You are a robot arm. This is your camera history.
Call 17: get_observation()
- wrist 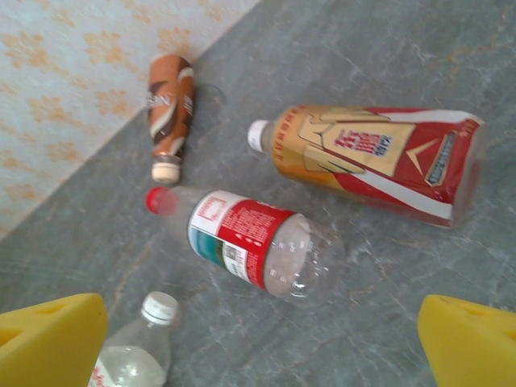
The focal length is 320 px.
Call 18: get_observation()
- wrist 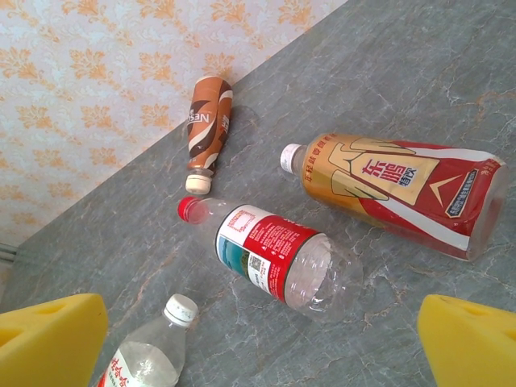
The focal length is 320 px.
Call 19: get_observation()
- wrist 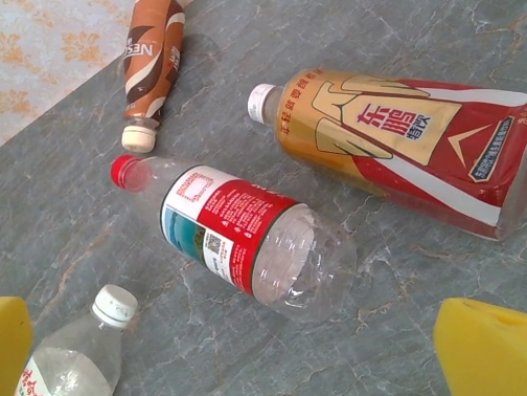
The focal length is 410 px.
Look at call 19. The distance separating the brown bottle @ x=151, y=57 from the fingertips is 352mm.
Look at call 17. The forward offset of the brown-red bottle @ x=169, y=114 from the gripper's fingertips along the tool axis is 321mm.
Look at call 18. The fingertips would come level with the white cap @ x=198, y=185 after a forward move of 303mm.
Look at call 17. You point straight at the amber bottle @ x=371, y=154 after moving 71mm right and 4mm up.
